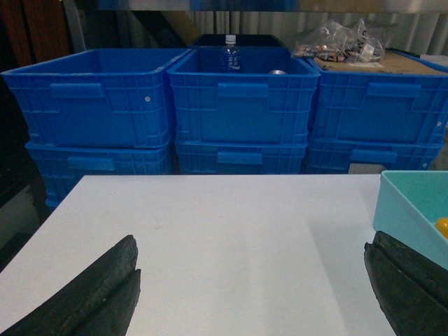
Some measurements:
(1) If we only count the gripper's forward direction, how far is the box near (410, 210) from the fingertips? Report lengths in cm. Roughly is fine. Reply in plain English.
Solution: The remaining forward travel before the fingers are even with the box near (410, 210) is 21 cm.
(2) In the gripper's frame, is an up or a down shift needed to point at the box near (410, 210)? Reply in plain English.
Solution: In gripper coordinates, pointing straight at the box near (410, 210) requires the gripper to move down.
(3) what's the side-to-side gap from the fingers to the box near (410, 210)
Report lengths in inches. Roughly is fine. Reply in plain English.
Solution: Relative to the jaws, the side-to-side position of the box near (410, 210) is 9 in to the right.
